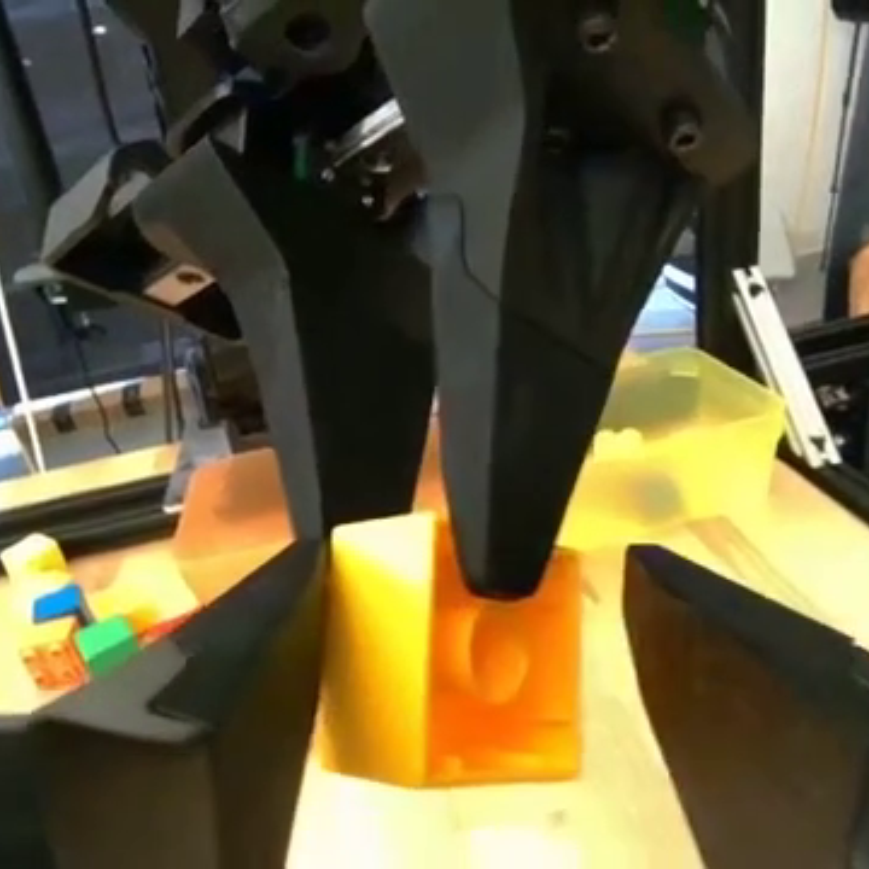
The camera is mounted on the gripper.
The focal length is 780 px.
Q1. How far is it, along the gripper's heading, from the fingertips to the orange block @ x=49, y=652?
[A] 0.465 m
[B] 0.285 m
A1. B

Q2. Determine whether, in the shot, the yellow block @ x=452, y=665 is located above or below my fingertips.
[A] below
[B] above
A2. A

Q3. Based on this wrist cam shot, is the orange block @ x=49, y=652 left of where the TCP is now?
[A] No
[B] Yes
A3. B

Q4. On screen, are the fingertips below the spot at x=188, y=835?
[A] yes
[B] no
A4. B

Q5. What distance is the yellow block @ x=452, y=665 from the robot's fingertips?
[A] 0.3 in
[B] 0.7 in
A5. B

